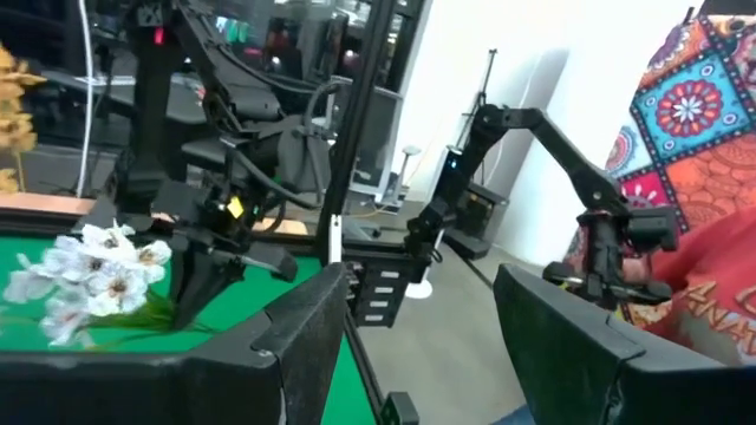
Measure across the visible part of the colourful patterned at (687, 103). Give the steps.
True size ≈ 32.0 cm
Endpoints: (673, 76), (707, 142)
Size in the image = √((707 - 673)² + (142 - 76)²) = 74 px
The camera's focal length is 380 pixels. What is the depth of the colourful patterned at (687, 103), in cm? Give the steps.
Distance from the camera = focal length · true size / size in the image = 380 · 32.0 / 74 = 164.3 cm
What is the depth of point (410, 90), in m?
3.383
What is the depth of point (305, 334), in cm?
7.5
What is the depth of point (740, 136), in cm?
144.5
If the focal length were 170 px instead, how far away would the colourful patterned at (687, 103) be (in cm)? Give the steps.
Distance from the camera = focal length · true size / size in the image = 170 · 32.0 / 74 = 73.5 cm
